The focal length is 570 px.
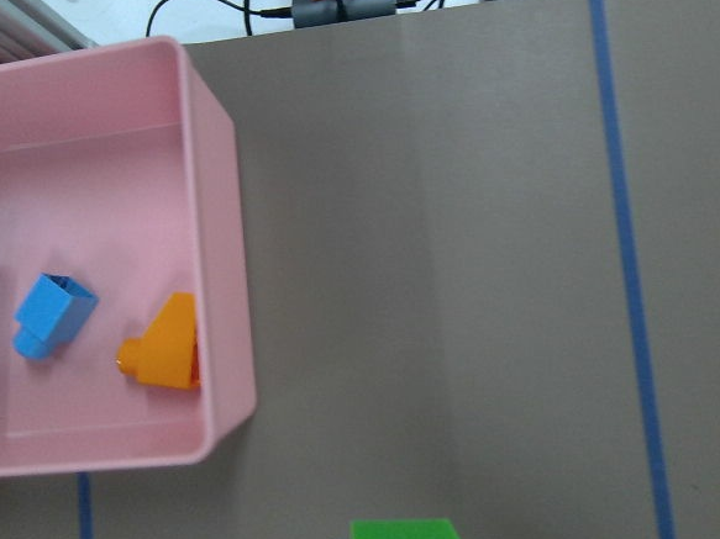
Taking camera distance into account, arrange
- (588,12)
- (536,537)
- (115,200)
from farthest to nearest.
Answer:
(115,200)
(588,12)
(536,537)

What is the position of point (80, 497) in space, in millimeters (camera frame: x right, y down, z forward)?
(-202, 165, 416)

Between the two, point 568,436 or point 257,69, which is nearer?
point 568,436

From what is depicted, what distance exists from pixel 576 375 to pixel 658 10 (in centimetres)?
26.1

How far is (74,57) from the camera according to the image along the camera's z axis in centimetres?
34.6

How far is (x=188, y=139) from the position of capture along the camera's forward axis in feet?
1.065

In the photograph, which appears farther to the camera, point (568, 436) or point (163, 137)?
point (163, 137)

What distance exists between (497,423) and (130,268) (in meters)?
0.288

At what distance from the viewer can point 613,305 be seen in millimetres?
377

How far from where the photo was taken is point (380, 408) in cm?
39.2

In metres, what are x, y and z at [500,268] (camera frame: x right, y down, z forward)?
(0.097, -0.001, 0.391)

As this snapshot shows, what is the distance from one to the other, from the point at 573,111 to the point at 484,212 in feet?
0.308

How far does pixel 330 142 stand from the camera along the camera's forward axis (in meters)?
0.419

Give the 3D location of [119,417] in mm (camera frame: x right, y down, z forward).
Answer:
(-175, 108, 417)

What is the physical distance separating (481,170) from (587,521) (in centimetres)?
24.2

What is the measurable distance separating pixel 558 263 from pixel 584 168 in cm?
6.8

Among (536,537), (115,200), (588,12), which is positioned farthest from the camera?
(115,200)

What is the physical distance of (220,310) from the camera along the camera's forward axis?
13.65 inches

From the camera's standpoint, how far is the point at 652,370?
1.211ft

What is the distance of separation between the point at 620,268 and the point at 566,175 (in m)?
0.072

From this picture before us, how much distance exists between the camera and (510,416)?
379mm

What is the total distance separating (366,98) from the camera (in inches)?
16.50

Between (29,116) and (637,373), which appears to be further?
(29,116)
